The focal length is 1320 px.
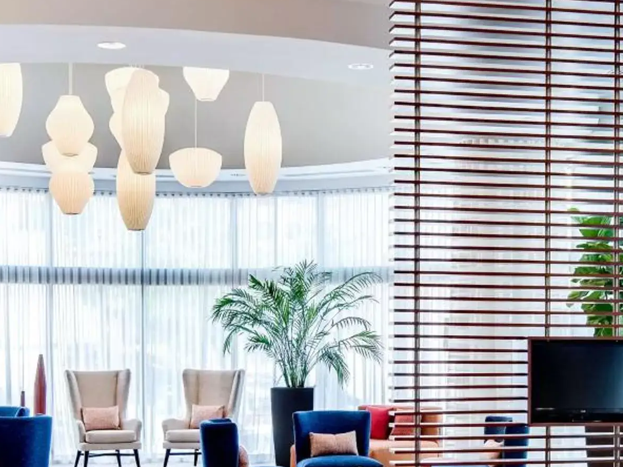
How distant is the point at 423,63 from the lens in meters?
7.72

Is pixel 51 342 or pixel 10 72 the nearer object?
pixel 10 72

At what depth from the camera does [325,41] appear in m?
8.52

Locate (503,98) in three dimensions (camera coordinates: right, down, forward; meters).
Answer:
(1.12, -0.78, 7.65)

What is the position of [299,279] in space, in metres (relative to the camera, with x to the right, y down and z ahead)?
(-0.12, 0.51, 14.59)

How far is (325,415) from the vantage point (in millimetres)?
11671

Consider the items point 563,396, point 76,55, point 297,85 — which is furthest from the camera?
point 297,85

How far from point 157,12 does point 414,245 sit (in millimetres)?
2245

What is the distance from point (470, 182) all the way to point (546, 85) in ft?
2.40

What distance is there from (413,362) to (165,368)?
834 centimetres

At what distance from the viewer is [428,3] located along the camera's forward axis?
25.2 ft

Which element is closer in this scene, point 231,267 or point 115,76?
point 115,76

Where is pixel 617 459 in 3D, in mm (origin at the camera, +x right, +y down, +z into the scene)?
(1768, 1306, 7465)

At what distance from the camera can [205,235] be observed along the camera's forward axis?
614 inches

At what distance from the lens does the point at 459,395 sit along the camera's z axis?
25.3ft

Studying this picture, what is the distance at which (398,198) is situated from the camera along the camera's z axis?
297 inches

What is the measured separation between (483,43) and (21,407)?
22.7 feet

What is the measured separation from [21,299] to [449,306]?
28.3 feet

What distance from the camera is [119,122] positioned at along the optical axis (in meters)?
9.67

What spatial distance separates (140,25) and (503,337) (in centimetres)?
297

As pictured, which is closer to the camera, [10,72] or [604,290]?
[604,290]

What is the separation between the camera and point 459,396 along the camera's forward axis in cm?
761

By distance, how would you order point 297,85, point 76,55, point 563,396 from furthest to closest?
1. point 297,85
2. point 76,55
3. point 563,396
